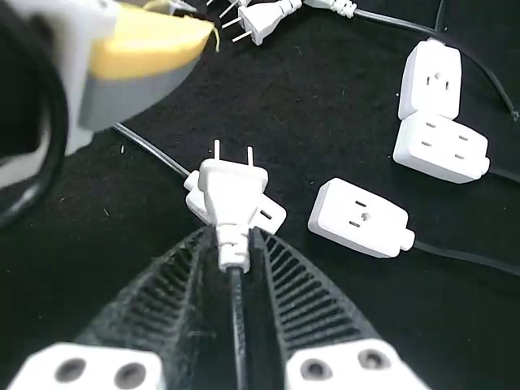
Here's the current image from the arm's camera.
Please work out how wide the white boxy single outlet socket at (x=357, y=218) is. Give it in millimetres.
The white boxy single outlet socket at (x=357, y=218): about 32 mm.

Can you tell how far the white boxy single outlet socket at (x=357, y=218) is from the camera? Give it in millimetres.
197 mm from the camera.

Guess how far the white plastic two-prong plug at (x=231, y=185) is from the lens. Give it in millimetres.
Approximately 127 mm.

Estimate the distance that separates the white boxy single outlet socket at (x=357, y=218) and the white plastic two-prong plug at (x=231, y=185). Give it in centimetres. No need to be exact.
~10 cm

